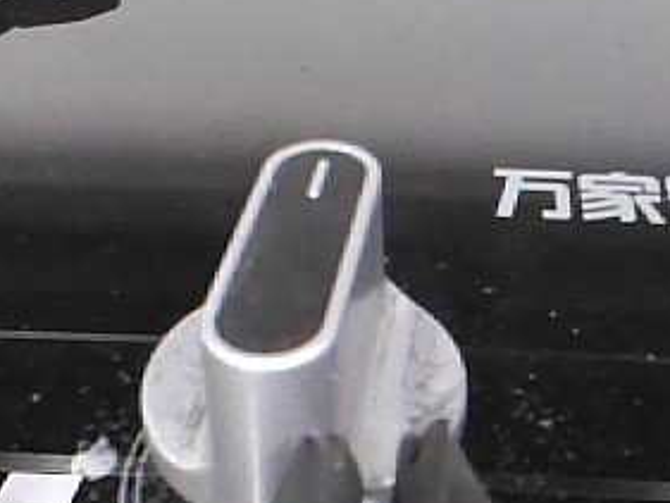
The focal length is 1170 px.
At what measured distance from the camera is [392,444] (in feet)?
0.46

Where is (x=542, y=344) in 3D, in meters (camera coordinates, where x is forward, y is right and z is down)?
(0.186, 0.033, 0.015)

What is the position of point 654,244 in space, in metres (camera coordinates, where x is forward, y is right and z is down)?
(0.205, 0.056, -0.001)

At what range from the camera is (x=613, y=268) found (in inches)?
7.88

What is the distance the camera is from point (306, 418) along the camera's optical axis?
0.13 m

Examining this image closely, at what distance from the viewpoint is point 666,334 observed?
0.611ft

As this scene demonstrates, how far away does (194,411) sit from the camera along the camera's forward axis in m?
0.14

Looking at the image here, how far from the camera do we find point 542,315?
19.1 cm

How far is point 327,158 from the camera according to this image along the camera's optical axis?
0.15 meters

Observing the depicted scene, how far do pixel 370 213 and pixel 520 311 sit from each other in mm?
55

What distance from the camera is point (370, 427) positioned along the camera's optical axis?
0.14m

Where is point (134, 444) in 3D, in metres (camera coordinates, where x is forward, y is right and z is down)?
(0.172, -0.029, 0.028)

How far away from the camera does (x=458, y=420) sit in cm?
14.9

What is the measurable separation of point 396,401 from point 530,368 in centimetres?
4.2
